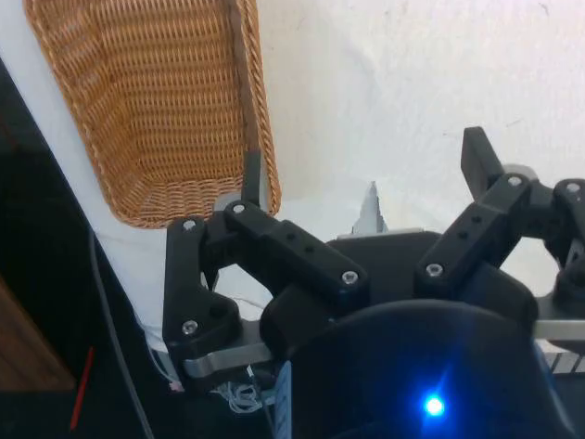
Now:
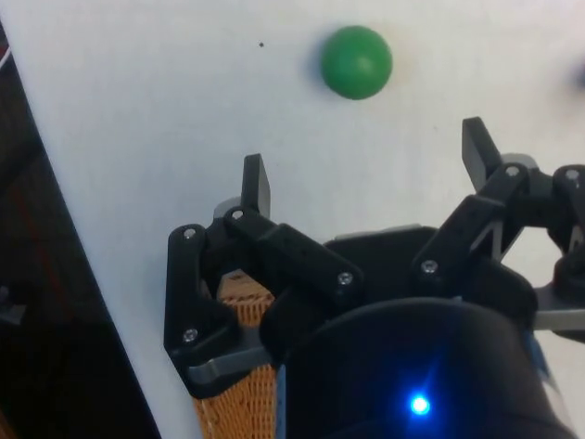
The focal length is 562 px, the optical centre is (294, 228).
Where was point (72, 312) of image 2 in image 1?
[15, 138]
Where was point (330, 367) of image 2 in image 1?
on the gripper
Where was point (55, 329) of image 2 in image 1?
[1, 156]
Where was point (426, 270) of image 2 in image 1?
moved
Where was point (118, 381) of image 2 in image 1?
[66, 202]
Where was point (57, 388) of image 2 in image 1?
[7, 209]
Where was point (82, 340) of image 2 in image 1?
[29, 165]
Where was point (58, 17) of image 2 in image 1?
out of view
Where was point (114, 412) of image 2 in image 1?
[64, 228]
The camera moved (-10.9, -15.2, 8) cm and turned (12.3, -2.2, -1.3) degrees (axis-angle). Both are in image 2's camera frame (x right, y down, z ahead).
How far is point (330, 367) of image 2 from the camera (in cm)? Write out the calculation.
Same point in image 1: it moves with the camera, so can't triangulate
Estimated depth ≈ 11.2 cm
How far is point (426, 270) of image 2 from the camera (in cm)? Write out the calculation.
Same point in image 1: it moved, so can't triangulate
Estimated depth ≈ 13.2 cm
